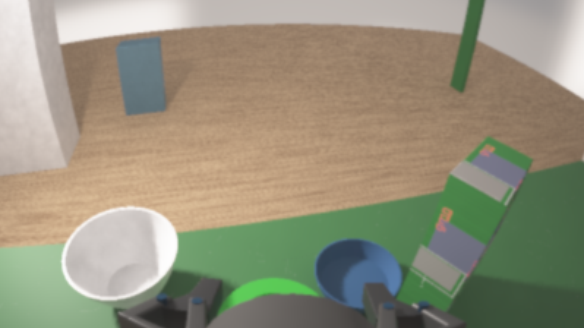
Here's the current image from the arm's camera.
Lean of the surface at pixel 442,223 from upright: 0 degrees
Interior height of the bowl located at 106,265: 6 centimeters
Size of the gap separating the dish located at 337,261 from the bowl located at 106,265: 15 centimeters
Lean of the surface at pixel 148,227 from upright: 23 degrees
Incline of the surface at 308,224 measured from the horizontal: 0 degrees
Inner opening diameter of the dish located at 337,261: 10 centimeters
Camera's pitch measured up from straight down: 55 degrees
